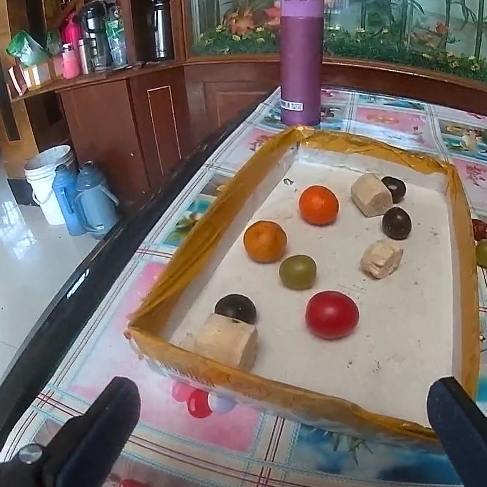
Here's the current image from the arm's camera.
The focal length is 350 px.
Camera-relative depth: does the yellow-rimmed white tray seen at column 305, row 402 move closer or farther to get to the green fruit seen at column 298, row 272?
farther
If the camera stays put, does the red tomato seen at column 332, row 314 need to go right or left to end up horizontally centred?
left
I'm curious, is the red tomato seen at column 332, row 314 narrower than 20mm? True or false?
false
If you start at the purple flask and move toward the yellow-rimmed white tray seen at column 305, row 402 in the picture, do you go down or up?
down
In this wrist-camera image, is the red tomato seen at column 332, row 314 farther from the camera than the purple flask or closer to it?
closer
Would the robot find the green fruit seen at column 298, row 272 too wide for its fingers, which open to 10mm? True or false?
true
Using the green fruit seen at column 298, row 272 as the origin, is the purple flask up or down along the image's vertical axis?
up
